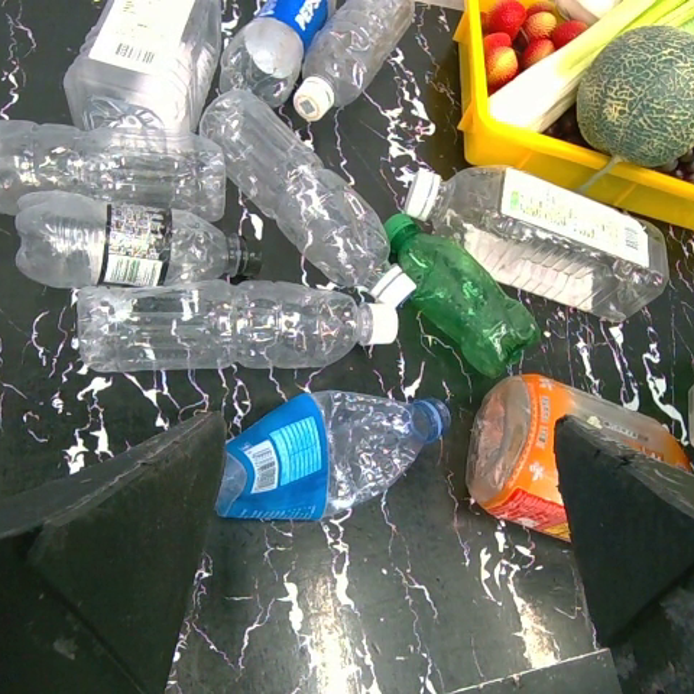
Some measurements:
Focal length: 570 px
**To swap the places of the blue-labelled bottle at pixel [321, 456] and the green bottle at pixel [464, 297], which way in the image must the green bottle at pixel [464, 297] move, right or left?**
left

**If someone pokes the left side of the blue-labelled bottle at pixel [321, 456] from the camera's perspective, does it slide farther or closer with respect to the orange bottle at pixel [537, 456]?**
closer

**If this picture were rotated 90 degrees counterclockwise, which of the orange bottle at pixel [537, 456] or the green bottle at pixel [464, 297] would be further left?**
the green bottle

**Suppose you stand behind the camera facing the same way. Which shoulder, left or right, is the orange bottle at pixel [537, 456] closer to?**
right

